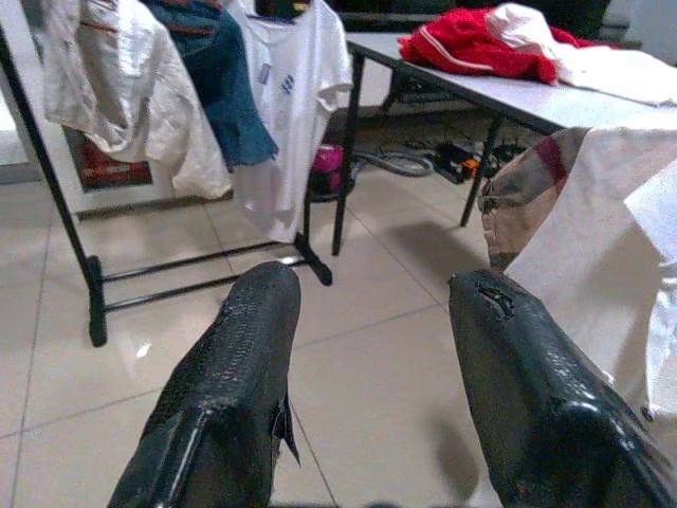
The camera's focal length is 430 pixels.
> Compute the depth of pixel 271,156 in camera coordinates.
About 97.4 cm from the camera.
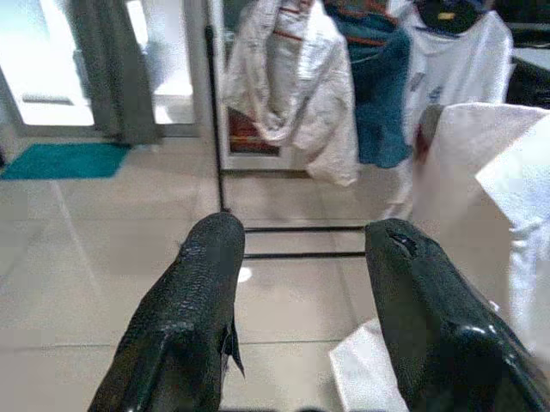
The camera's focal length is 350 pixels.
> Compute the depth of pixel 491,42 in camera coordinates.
About 76.7 cm from the camera.
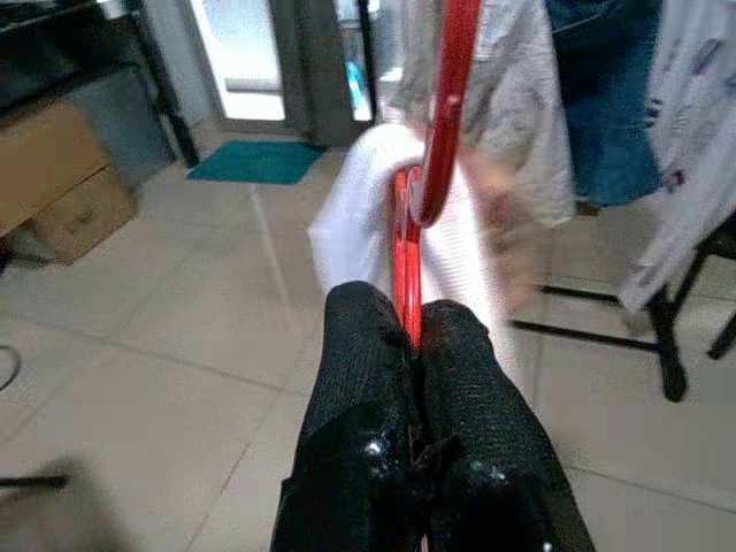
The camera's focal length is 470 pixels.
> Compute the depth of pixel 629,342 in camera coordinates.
About 95.0 cm from the camera.
